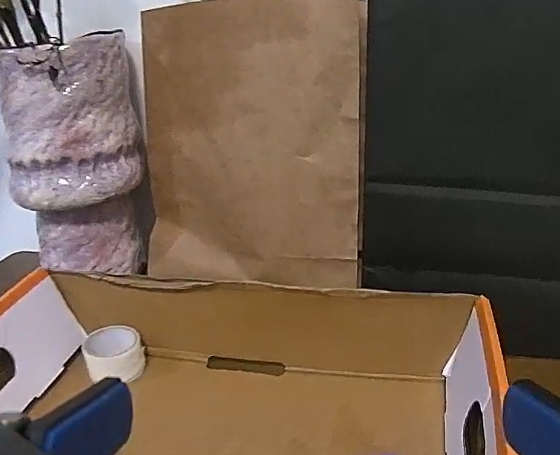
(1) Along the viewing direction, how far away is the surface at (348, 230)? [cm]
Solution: 45.3 centimetres
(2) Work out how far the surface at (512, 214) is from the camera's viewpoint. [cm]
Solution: 37.5 centimetres
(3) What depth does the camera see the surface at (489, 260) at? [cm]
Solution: 39.0 centimetres
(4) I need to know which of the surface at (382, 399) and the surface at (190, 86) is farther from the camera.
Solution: the surface at (190, 86)
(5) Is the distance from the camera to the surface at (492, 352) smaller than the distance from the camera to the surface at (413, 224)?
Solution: yes
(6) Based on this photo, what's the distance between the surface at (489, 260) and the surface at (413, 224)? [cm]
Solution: 6.2 centimetres
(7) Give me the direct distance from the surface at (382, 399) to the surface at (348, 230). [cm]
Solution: 14.4 centimetres
